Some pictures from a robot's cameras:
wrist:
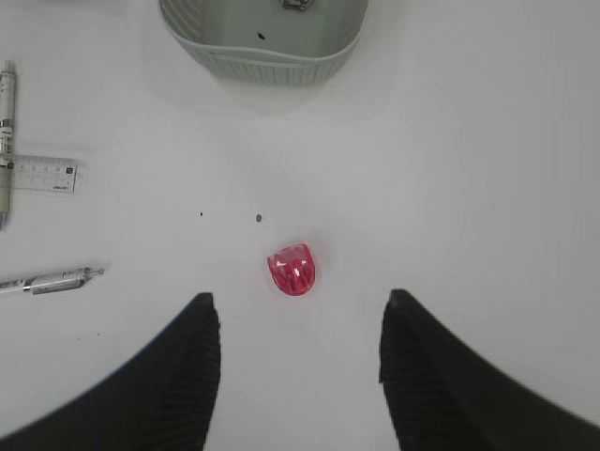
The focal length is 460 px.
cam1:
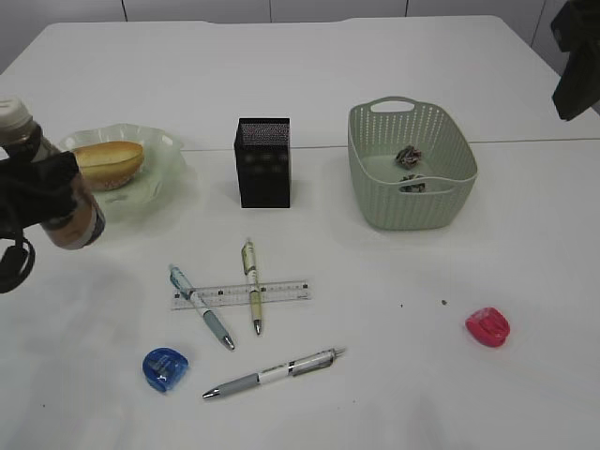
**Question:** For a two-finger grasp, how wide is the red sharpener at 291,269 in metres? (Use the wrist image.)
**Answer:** 0.037 m.

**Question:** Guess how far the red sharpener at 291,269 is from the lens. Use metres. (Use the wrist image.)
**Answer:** 0.381 m.

